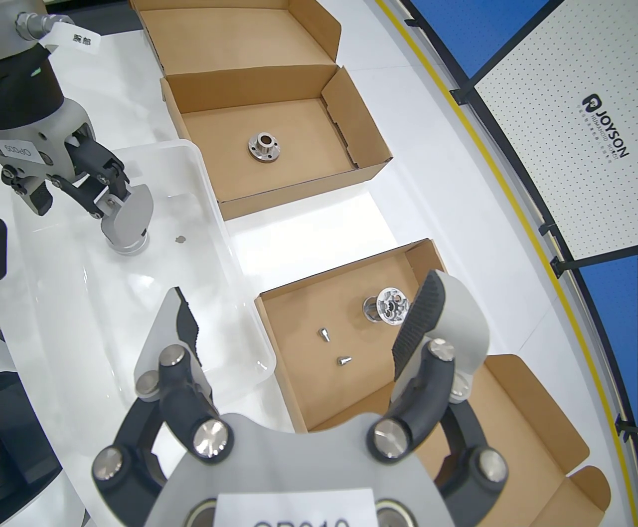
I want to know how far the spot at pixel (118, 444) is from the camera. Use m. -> 0.065 m
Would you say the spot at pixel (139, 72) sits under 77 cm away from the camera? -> Yep
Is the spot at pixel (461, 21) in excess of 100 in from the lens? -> Nope
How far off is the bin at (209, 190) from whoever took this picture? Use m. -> 0.283 m
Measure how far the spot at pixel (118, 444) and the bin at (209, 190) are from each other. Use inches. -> 10.4 in
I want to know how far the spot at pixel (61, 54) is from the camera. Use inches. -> 13.8 in
